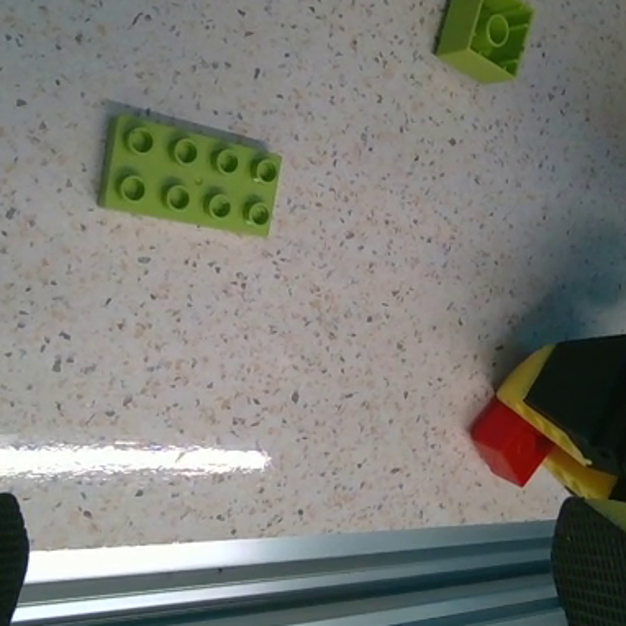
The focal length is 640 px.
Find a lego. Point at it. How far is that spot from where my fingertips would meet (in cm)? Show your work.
Where the fingertips would meet: at (288, 530), depth ≈ 9.3 cm
Lego: at (166, 172), depth ≈ 21.9 cm
Ahead = object depth − fingertip depth = 21.9 − 9.3 = 12.6 cm
Right of the fingertips ≈ -4.0 cm
Down from the fingertips ≈ -7.6 cm
Total distance = √(ahead² + right² + down²) = √(12.6² + (-4.0)² + (-7.6)²) = 15.2 cm
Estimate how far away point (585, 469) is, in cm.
30.2
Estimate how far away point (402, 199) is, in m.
0.285
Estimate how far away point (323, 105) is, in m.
0.257
